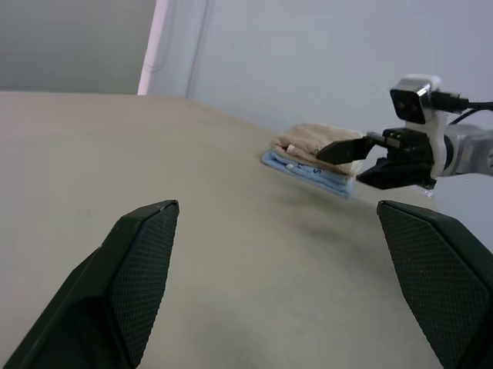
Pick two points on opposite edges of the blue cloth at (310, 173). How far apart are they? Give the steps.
Actual size ≈ 16.0 cm
Endpoints: (262, 157), (352, 188)
Size in the image = √((352 − 262)² + (188 − 157)²) = 95 px
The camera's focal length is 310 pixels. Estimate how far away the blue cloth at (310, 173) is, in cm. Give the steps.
Depth = focal length × actual size / size in the image = 310 × 16.0 / 95 = 52.2 cm
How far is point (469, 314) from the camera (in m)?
0.062
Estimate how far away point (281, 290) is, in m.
0.244
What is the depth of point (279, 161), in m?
0.542
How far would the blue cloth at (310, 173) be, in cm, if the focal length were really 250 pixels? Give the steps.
Depth = focal length × actual size / size in the image = 250 × 16.0 / 95 = 42.1 cm
